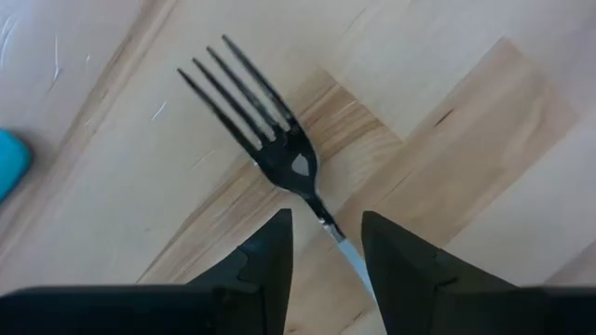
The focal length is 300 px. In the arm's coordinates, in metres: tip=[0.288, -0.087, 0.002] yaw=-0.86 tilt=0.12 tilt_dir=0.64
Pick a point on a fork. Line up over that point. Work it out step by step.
Fork: pixel (277, 156)
Spot straight below the gripper: (325, 212)
Offset right in the image ≈ -0.019 m
Offset up in the image ≈ 0.023 m
Image right, in the arm's axes = (cos(yaw), sin(yaw)) = (cos(-0.86), sin(-0.86)) = (0.652, -0.758)
Image up, in the arm's axes = (-sin(yaw), cos(yaw)) = (0.758, 0.652)
Move = offset right × image right + offset up × image up = -0.019 × (0.652, -0.758) + 0.023 × (0.758, 0.652) = (0.005, 0.029) m
Target = tip + move = (0.288, -0.087) + (0.005, 0.029) = (0.293, -0.058) m
Distance to move = √(0.005² + 0.029²) = 0.029 m
Lined up already (within 0.02 m)? 0.029 ≥ 0.02, so no
